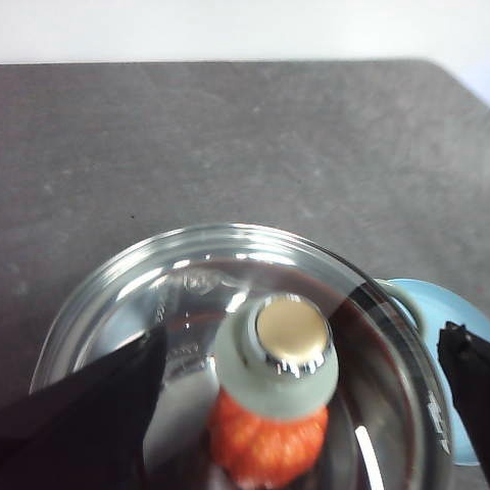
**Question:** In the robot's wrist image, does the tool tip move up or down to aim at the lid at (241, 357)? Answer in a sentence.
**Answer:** To point straight at the lid at (241, 357), the robot's hand shifts in its camera picture down.

